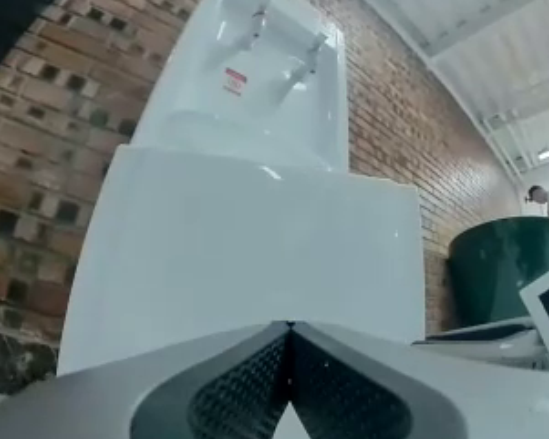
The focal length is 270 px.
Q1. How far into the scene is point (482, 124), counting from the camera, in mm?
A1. roughly 2902 mm

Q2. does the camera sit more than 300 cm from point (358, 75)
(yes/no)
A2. no

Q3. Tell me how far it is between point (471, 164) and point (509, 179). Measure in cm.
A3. roughly 255.8 cm

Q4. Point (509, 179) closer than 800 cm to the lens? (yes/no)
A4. yes

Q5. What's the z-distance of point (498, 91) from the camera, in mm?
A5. roughly 2474 mm

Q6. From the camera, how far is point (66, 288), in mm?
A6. roughly 470 mm

